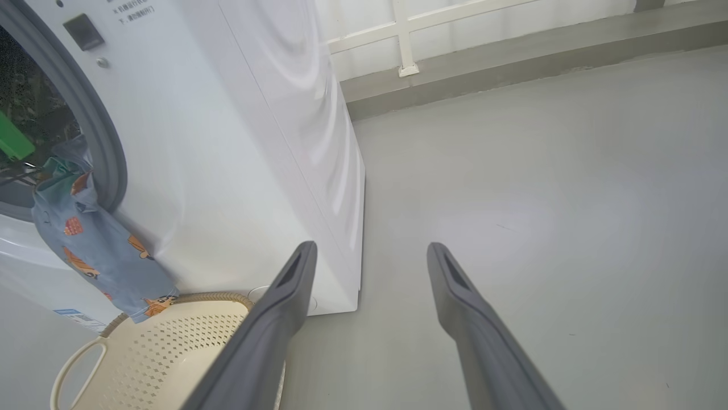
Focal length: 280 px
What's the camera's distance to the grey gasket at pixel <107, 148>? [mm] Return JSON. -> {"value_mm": 275}
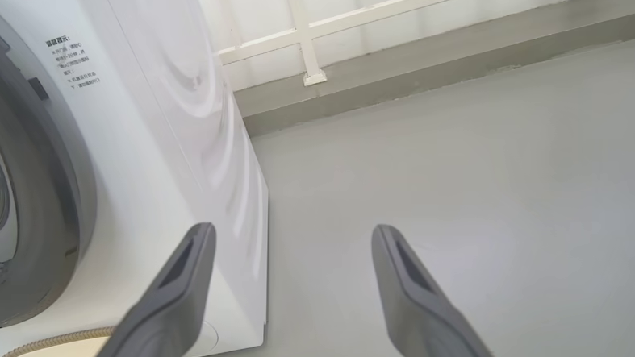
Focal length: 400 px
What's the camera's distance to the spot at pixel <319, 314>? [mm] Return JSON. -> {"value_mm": 639}
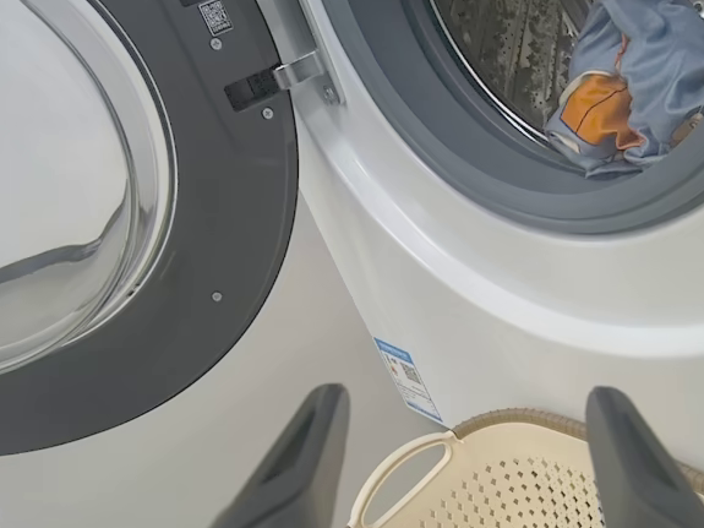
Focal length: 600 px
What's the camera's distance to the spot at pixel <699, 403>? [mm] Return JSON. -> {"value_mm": 329}
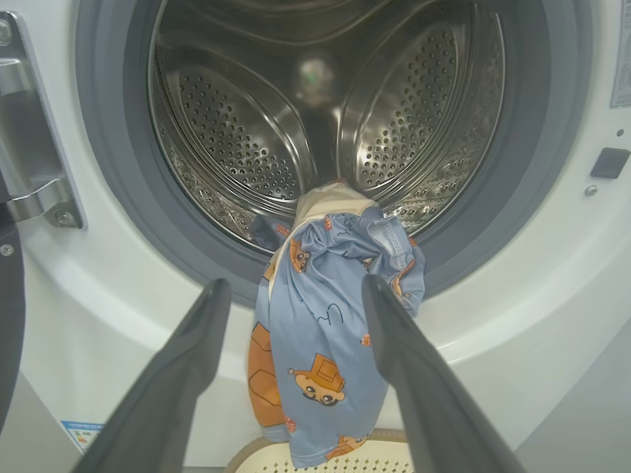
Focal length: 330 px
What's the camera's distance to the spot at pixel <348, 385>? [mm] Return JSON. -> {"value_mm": 277}
